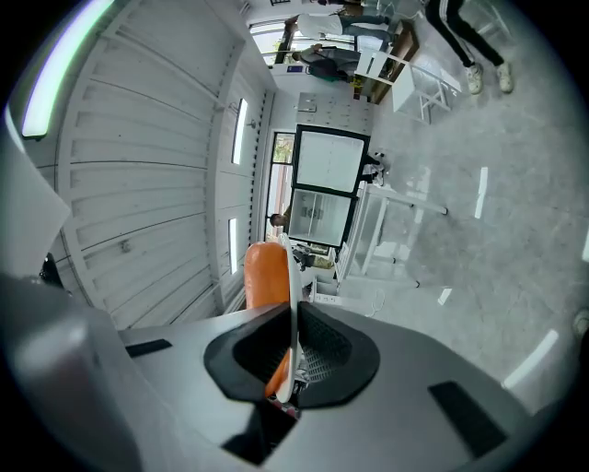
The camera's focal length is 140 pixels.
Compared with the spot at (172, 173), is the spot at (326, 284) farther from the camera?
yes
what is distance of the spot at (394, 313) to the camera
roughly 1.19 m
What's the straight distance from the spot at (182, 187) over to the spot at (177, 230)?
roughly 0.59 m
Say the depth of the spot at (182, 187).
roughly 1.55 m
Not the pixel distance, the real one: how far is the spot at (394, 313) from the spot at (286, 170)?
roughly 3.99 m
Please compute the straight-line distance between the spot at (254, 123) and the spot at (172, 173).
roughly 1.87 m
